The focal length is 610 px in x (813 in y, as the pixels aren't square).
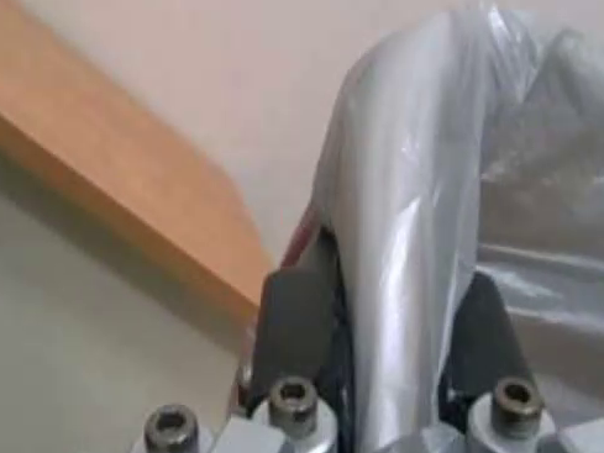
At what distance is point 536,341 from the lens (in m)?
0.157

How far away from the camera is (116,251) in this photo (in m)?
0.330

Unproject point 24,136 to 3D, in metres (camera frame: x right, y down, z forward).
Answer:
(-0.130, -0.032, 0.286)

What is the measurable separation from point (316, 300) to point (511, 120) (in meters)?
0.060

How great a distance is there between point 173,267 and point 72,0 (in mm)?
387

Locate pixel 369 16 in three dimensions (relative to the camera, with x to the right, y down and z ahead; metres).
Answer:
(0.078, -0.178, 0.688)

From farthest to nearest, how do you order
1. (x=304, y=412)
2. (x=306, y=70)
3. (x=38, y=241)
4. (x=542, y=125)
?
(x=306, y=70) > (x=38, y=241) > (x=542, y=125) > (x=304, y=412)

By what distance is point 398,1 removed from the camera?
0.692m

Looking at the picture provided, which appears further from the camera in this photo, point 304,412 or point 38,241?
point 38,241

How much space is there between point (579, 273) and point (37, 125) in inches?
10.60

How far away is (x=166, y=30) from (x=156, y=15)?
0.015m

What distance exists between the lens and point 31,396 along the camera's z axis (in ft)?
1.121

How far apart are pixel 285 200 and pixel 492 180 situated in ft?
1.838

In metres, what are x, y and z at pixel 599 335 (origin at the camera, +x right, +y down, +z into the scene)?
(0.078, 0.021, 0.154)

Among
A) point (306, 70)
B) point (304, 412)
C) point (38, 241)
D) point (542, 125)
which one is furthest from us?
point (306, 70)

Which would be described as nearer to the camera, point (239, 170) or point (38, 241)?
point (38, 241)

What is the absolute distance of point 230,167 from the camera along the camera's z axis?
0.681 meters

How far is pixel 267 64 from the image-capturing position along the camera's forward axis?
671 millimetres

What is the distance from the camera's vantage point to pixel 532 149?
5.55 inches

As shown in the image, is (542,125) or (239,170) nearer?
(542,125)

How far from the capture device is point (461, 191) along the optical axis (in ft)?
0.383

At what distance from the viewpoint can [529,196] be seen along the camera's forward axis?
147 millimetres

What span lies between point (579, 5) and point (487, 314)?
731 millimetres
